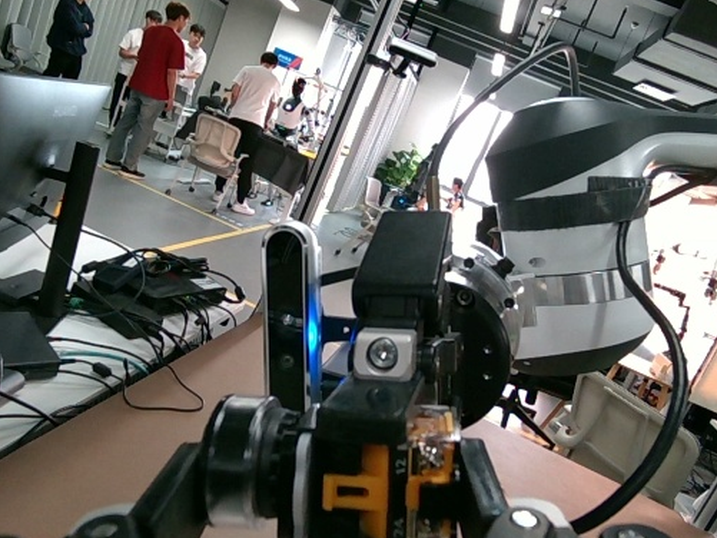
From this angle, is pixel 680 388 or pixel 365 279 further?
pixel 680 388

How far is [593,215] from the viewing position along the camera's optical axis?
13.70 inches

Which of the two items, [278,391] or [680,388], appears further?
[680,388]

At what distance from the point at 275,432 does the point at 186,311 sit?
120.1 cm

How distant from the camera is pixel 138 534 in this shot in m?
0.116

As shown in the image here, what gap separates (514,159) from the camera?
14.49 inches

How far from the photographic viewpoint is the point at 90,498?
2.279 ft

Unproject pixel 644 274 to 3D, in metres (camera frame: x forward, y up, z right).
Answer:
(0.352, -0.003, 0.184)

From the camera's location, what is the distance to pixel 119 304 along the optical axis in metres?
1.162

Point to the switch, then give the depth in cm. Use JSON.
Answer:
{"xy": [384, 482], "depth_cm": 12.9}

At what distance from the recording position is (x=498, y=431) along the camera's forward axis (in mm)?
1408

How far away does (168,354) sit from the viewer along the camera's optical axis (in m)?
1.115

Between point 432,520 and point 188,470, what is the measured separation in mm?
62

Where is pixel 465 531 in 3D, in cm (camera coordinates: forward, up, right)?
(13.0, -6.1, 2.5)

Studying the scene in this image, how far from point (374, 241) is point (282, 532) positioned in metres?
0.106

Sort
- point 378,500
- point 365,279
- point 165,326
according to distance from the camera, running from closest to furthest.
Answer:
point 378,500
point 365,279
point 165,326

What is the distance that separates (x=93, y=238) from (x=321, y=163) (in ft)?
2.209

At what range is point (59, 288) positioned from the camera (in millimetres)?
1045
